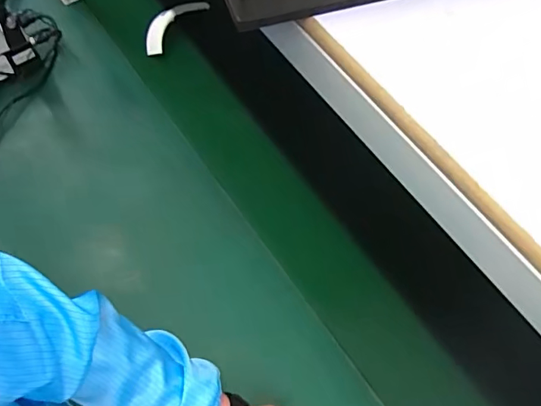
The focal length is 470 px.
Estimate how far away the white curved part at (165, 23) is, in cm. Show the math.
Edge pixels: (147, 56), (203, 1)
Physical size ≈ 16.3 cm
Size in pixels = √((203 − 147)² + (56 − 1)²) = 78 px
Distance = focal length × physical size ÷ size in pixels = 470 × 16.3 ÷ 78 = 98.2 cm
